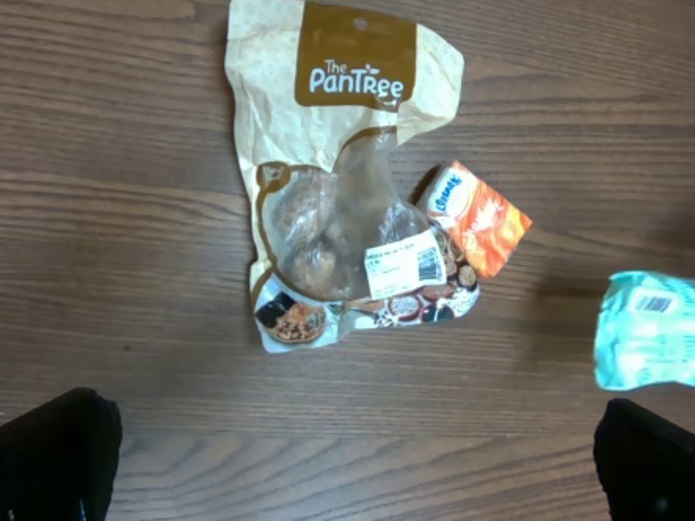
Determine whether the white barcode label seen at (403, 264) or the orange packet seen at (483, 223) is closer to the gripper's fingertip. The jaws are nearer to one of the white barcode label seen at (403, 264) and the orange packet seen at (483, 223), namely the white barcode label.
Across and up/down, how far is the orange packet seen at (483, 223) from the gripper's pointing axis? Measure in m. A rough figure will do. The alignment correction needed for the orange packet seen at (483, 223) in gripper coordinates is 0.09 m to the right and 0.07 m down.
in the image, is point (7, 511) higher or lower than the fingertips In the image, point (7, 511) appears lower than the fingertips.
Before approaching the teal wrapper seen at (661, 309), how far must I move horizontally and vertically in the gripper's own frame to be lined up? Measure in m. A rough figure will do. To line the gripper up with the teal wrapper seen at (661, 309) in its own frame, it should move 0.19 m to the right and 0.10 m down.
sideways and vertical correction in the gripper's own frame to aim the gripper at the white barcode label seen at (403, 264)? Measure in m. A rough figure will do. In the tool frame, pointing the fingers straight at the white barcode label seen at (403, 264) calls for a shift of 0.03 m to the right and 0.08 m down.
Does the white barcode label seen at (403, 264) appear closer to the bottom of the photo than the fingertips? No.
